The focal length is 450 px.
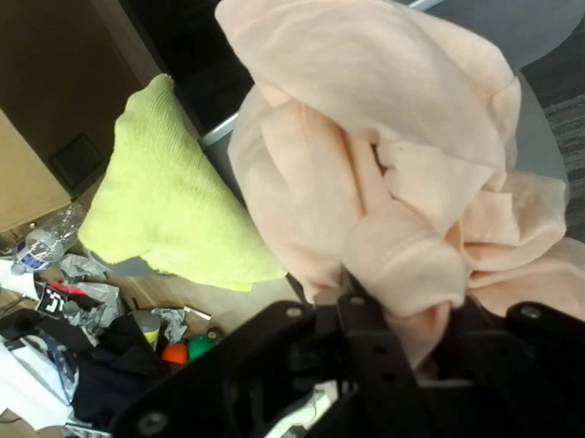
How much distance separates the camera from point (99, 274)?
856 millimetres

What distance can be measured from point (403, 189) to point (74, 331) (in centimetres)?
95.1

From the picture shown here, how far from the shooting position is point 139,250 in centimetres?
32.7

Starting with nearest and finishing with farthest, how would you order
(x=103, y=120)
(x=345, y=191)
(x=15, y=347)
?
(x=345, y=191) → (x=103, y=120) → (x=15, y=347)

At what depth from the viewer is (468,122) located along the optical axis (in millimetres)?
156

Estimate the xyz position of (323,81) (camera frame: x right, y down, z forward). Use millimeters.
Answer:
(11, -48, 155)

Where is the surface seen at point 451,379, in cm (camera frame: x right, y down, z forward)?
(3.9, 4.0, 10.9)

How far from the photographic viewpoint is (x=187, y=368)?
0.098m

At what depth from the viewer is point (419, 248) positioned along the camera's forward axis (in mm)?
132

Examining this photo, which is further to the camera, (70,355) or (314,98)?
(70,355)

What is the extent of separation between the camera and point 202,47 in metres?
1.320

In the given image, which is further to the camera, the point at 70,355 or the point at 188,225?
the point at 70,355

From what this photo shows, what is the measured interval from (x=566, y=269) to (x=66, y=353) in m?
1.035

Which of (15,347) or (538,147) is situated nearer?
(538,147)

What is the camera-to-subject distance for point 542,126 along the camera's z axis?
77.9cm

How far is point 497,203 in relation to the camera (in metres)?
0.160

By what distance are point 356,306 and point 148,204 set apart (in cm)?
22.0

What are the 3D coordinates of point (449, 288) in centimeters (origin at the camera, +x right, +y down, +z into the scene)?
(4.5, 2.0, 12.7)

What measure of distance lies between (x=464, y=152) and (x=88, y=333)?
0.935 m

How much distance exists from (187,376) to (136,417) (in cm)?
1.3

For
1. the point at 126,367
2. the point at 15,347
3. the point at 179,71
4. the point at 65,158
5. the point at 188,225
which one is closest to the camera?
the point at 188,225

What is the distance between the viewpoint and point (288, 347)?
0.357ft

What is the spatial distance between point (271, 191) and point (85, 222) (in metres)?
0.219
